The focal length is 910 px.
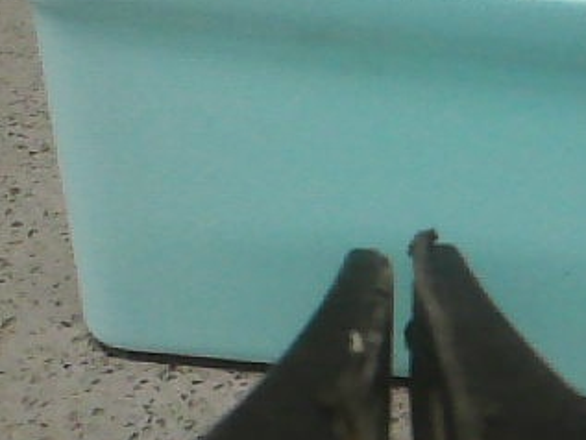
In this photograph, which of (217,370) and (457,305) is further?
(217,370)

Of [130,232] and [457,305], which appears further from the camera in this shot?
[130,232]

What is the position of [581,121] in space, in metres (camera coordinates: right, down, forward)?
(0.056, -0.019, 0.172)

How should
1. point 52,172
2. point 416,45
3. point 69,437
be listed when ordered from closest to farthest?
point 416,45
point 69,437
point 52,172

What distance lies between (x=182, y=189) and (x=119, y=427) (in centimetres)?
5.5

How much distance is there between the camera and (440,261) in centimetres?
10.6

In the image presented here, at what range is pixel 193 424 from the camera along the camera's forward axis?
0.212 m

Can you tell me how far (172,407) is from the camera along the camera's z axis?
216 mm

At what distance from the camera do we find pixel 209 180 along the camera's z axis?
0.630ft

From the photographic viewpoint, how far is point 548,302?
19.9cm

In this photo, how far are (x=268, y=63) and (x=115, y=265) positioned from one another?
62 millimetres

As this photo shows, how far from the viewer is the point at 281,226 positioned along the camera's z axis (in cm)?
19.6

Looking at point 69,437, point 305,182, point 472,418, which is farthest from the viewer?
point 69,437

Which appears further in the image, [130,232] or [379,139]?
[130,232]

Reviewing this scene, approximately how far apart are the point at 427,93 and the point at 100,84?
0.210 feet

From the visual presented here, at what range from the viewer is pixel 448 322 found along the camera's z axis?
0.090m

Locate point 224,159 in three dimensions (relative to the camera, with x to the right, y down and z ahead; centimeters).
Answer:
(-1.4, -1.2, 18.9)

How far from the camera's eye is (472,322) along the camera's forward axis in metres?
0.090

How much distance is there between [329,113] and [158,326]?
7.0cm

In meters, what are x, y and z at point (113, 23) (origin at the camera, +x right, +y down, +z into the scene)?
(-0.034, -0.037, 0.174)

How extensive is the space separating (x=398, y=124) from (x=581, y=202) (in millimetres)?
41

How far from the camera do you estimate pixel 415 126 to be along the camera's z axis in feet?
0.584

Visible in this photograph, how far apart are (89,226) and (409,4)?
86 millimetres
